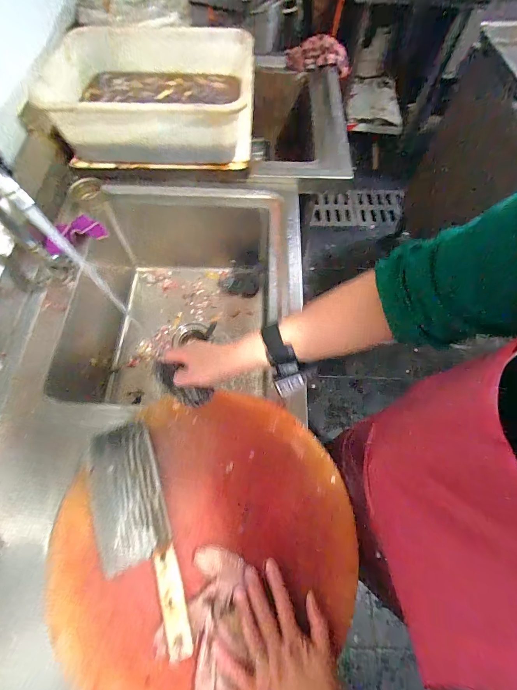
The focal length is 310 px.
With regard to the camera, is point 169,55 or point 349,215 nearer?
point 169,55

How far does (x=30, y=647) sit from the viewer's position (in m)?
0.442

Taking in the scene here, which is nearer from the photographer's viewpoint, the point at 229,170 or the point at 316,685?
the point at 316,685

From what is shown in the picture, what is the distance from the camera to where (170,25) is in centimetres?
75.4

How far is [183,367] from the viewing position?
0.463 meters

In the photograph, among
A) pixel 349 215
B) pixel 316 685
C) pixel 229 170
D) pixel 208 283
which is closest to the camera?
pixel 316 685

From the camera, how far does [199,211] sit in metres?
0.796

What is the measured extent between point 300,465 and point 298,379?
0.140 meters

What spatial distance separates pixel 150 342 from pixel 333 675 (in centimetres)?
74.8

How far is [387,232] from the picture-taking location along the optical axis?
1.752 m

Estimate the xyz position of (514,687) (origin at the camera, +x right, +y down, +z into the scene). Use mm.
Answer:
(139, 185, 169)

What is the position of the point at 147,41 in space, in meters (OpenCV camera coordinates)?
(-0.281, -0.766, 0.789)

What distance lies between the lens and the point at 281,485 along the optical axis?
1.533 feet

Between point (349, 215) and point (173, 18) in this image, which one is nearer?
point (173, 18)

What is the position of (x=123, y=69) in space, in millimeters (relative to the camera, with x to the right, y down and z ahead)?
(-366, -744, 845)

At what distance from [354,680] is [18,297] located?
0.761 metres

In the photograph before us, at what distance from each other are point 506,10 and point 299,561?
213.5cm

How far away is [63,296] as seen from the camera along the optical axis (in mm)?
667

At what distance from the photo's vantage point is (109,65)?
2.712 feet

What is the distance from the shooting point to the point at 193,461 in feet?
1.562

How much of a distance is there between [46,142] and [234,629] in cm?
95.7

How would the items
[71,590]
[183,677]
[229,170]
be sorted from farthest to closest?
[229,170] → [71,590] → [183,677]

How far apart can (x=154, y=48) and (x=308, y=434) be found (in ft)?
3.313
